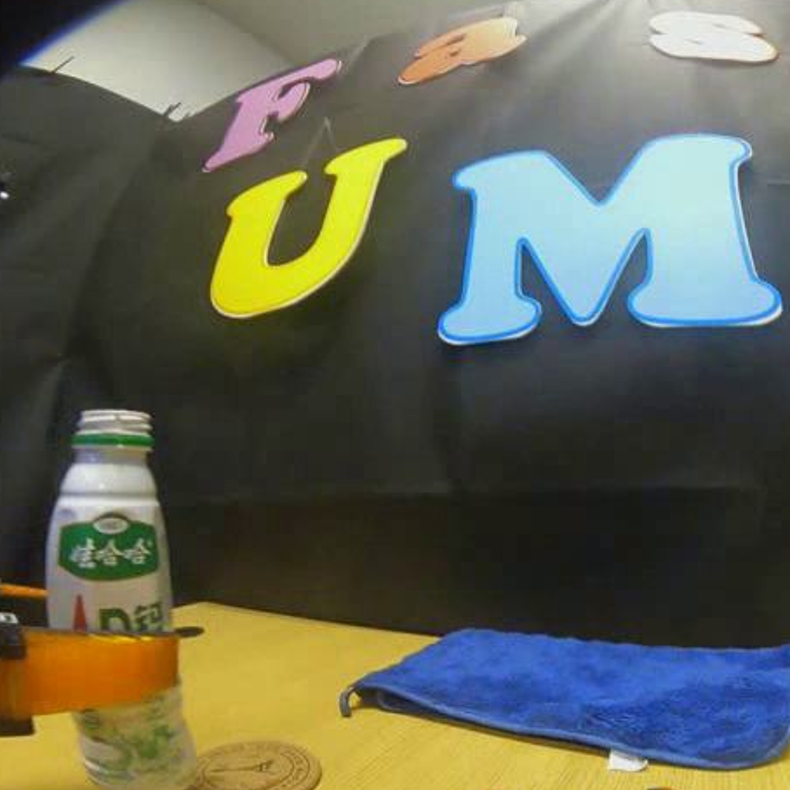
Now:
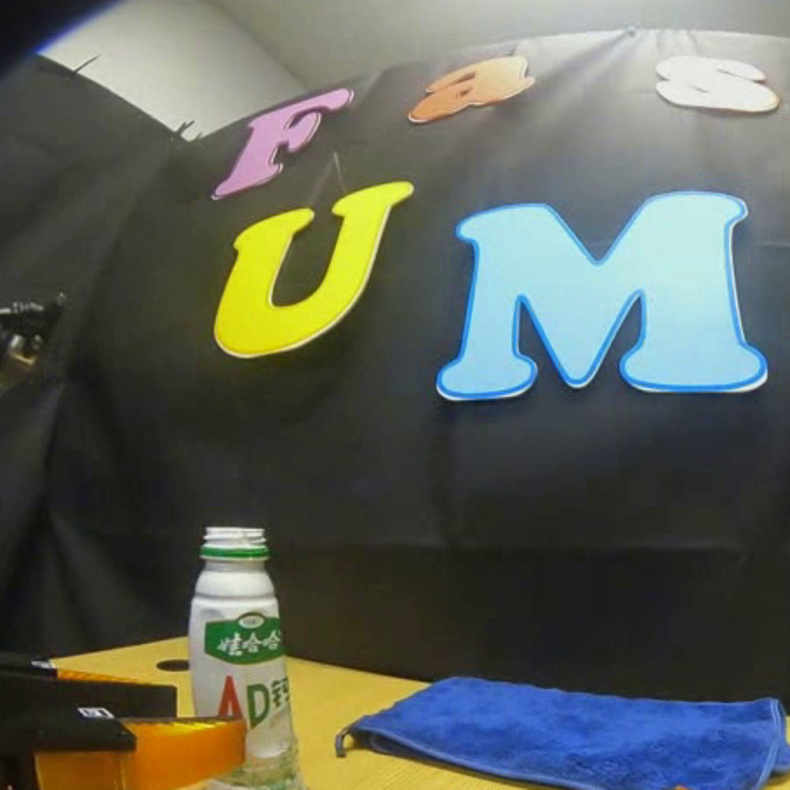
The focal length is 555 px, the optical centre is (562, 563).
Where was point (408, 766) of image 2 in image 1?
[414, 724]
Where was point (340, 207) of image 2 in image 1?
[332, 167]
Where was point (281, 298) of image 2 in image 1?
[275, 258]
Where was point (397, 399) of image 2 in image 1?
[398, 348]
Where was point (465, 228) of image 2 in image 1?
[461, 178]
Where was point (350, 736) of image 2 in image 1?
[356, 694]
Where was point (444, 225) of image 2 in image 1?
[440, 177]
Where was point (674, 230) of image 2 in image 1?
[677, 170]
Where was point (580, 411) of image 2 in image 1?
[588, 350]
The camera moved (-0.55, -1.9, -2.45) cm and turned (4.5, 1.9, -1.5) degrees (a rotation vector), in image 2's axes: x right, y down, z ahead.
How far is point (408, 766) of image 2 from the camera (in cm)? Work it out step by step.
In image 1: (414, 724)
Lens distortion: too large to triangulate
Depth ≈ 38.7 cm
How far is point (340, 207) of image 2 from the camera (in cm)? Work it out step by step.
In image 1: (332, 167)
Lens distortion: too large to triangulate
Depth ≈ 61.2 cm
